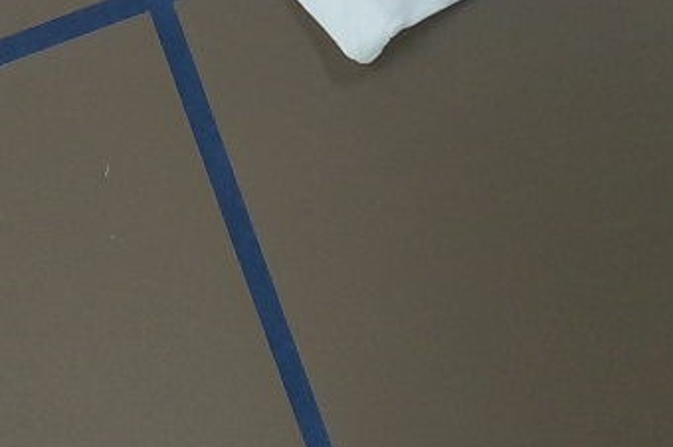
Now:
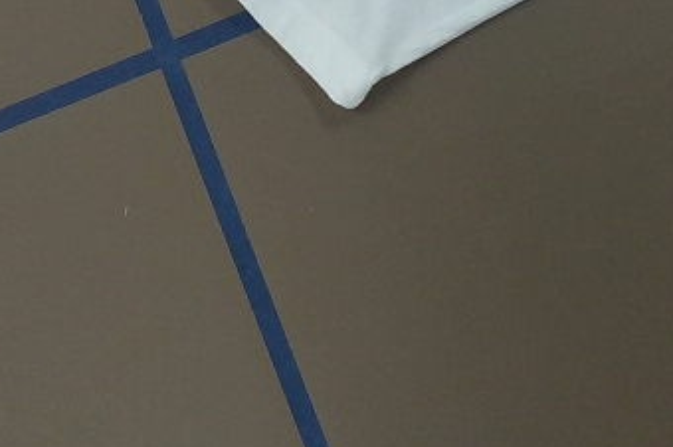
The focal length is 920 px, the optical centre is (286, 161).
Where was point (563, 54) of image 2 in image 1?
[604, 9]
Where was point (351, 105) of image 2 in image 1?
[365, 60]
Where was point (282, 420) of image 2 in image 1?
[278, 406]
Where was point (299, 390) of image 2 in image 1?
[298, 374]
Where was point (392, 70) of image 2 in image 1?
[413, 21]
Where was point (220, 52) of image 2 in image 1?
out of view
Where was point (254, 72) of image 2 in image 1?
[256, 18]
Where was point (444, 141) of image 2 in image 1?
[468, 103]
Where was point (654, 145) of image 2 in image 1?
out of view
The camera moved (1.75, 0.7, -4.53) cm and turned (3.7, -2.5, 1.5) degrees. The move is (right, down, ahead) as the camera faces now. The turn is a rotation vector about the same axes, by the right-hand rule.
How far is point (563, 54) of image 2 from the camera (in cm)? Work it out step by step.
Same point in image 1: (604, 9)
Lens distortion: small
With the camera's turn undone = (604, 9) rotated by (-3.7, 2.5, -1.5) degrees = (643, 59)
Parallax in x = 643 - 563 = 80 px
Pixels from centre = 643 - 286 = 357 px
Depth = (focal length * move right - pixels from centre * move ahead) / parallax = (920 * 1.75 - 357 * (-4.53)) / 80 = (1610 - (-1617.21)) / 80 = 3227.21 / 80 = 40.3 cm
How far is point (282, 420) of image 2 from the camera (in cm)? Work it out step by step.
Same point in image 1: (278, 406)
Lens distortion: small
With the camera's turn undone = (278, 406) rotated by (-3.7, 2.5, -1.5) degrees = (326, 471)
Parallax in y = 471 - 420 = 51 px
Pixels from centre = 471 - 161 = 310 px
Depth = (focal length * move down - pixels from centre * move ahead) / parallax = (920 * 0.7 - 310 * (-4.53)) / 51 = (644 - (-1404.3)) / 51 = 2048.3 / 51 = 40.2 cm
